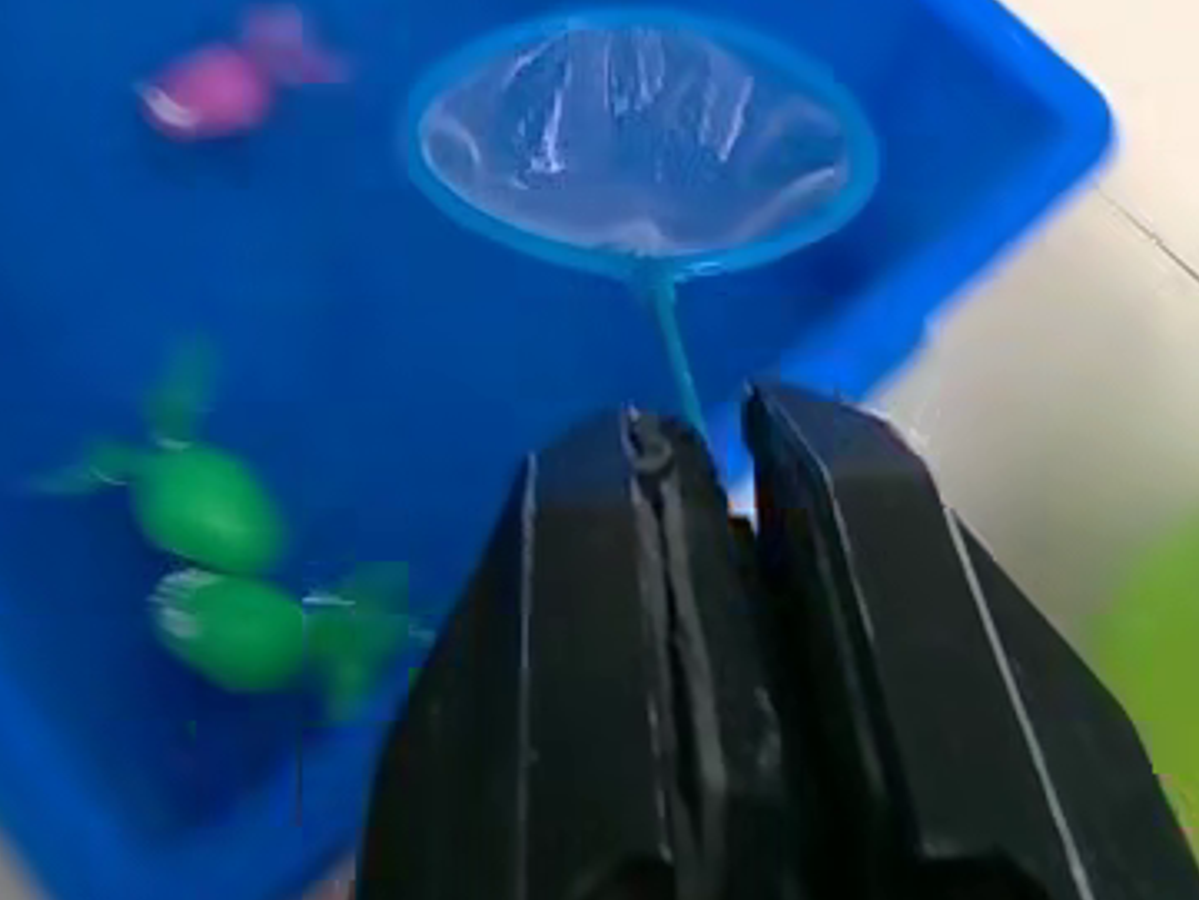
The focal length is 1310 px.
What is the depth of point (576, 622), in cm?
6.5
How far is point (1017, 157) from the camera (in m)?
0.238
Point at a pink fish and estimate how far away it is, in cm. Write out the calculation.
Pixel: (217, 91)
Edges: (153, 128), (311, 37)
Apparent size = √((311 - 153)² + (128 - 37)²) = 182 px
True size ≈ 3.9 cm
Depth = focal length × true size / apparent size = 1310 × 3.9 / 182 = 28.1 cm
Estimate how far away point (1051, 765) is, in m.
0.060
